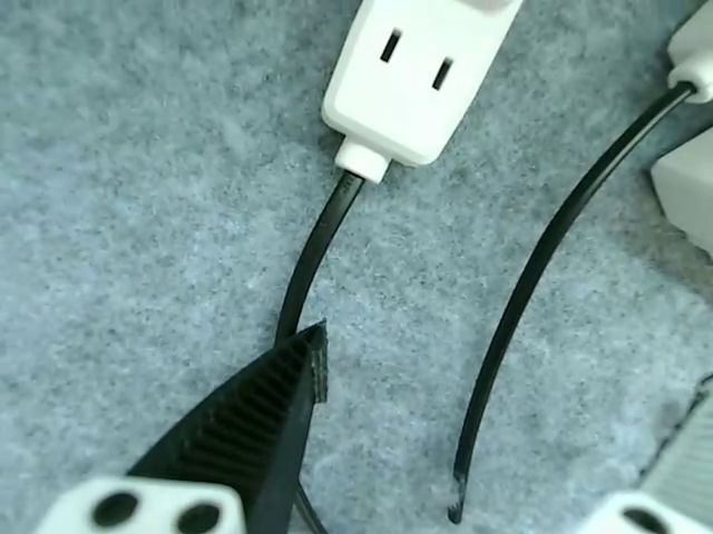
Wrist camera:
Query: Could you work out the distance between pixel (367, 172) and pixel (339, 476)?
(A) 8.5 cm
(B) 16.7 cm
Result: (A) 8.5 cm
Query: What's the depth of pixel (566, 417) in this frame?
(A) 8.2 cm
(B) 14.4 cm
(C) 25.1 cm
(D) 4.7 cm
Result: (B) 14.4 cm
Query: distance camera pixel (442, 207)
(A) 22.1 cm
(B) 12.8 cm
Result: (B) 12.8 cm
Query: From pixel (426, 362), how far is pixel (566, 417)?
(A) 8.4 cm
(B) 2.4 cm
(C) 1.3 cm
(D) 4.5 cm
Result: (D) 4.5 cm
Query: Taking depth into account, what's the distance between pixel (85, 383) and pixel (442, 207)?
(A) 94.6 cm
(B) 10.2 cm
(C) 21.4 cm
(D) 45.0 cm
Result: (B) 10.2 cm
